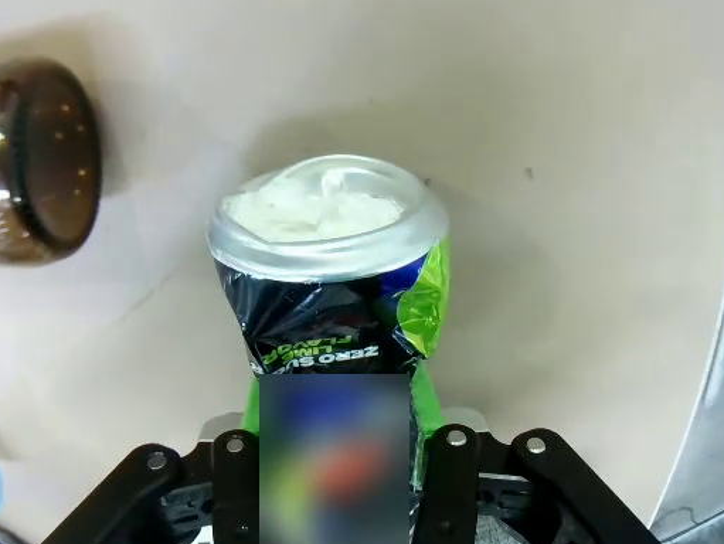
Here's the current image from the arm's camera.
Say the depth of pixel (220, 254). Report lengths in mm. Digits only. 116
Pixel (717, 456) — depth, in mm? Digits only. 1685
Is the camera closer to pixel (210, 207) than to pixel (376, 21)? no
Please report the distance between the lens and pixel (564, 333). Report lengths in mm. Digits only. 192
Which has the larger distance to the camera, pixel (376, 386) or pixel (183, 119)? pixel (183, 119)
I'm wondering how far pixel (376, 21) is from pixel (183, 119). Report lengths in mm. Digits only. 60
